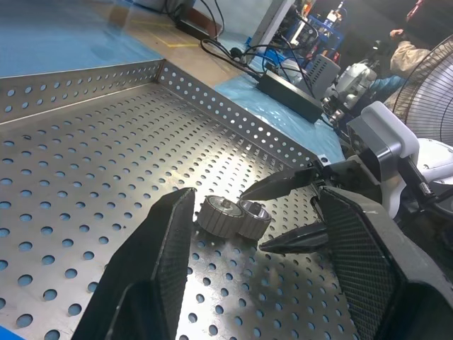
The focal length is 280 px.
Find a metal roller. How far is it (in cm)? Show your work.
Pixel: (221, 217)
Endpoints: (201, 208), (240, 226)
Span in the image = √((240 - 201)² + (226 - 208)²) = 43 px
Real span ≈ 3.6 cm
Distance from the camera = focal length × real span / span in the image = 280 × 3.6 / 43 = 23.4 cm
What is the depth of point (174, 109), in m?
0.396
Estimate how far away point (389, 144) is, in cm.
18.7
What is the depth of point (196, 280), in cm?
19.3
